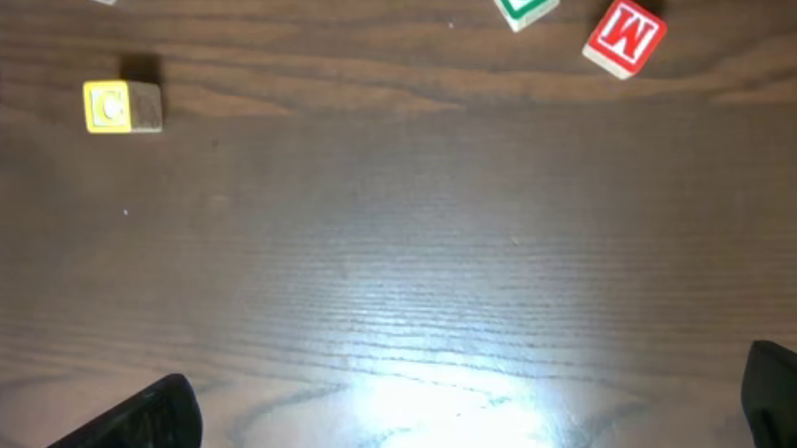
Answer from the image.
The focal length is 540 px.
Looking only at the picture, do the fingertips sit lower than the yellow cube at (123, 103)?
yes
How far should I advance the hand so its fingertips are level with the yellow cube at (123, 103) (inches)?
9.5 inches
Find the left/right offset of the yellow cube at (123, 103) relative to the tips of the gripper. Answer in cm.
19.6 centimeters to the left
